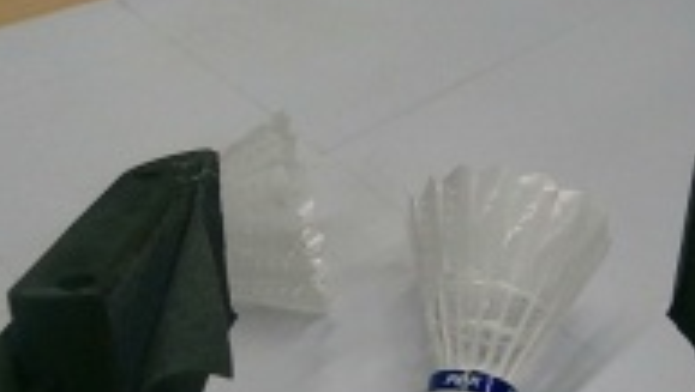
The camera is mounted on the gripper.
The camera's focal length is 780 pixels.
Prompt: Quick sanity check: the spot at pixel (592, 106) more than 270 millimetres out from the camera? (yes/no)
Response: yes

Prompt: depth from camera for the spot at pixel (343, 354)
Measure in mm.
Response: 240 millimetres

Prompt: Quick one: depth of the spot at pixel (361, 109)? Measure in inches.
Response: 13.4 inches

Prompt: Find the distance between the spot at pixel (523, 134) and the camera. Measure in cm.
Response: 33.6 centimetres

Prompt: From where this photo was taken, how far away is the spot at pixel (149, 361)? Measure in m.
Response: 0.086 metres

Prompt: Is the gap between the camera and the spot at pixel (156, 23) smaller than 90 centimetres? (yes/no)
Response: yes

